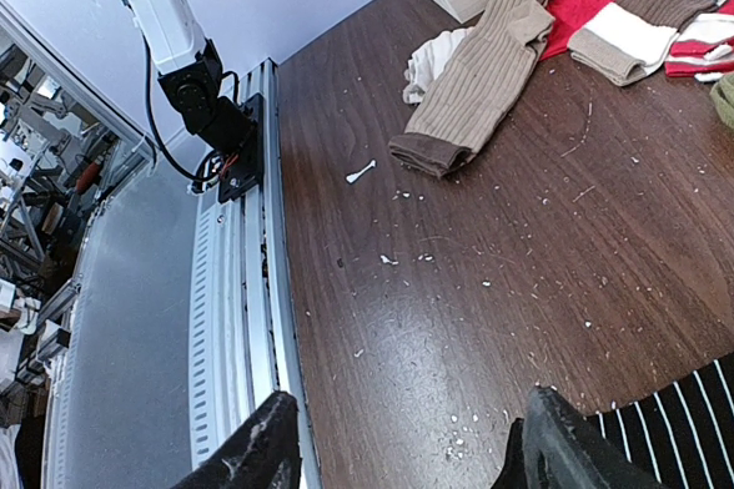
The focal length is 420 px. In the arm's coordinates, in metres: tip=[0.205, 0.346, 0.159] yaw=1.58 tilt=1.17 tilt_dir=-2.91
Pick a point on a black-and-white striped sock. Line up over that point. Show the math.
Black-and-white striped sock: pixel (725, 419)
Where the gripper would land: (539, 444)
Gap right in the image ≈ 0.100 m
Gap up in the image ≈ -0.013 m (measured in the arm's xy plane; from this camera angle, the point appears above the landing spot)
Image right, in the arm's axes = (cos(yaw), sin(yaw)) = (cos(1.58), sin(1.58)) = (-0.009, 1.000)
Image up, in the arm's axes = (-sin(yaw), cos(yaw)) = (-1.000, -0.009)
Move = gap right × image right + gap up × image up = 0.100 × (-0.009, 1.000) + (-0.013) × (-1.000, -0.009) = (0.012, 0.100) m
Target = tip + move = (0.205, 0.346) + (0.012, 0.100) = (0.217, 0.446) m
Distance to move = √(0.012² + 0.100²) = 0.101 m
Lined up before the move (within 0.02 m)? 0.101 ≥ 0.02, so no
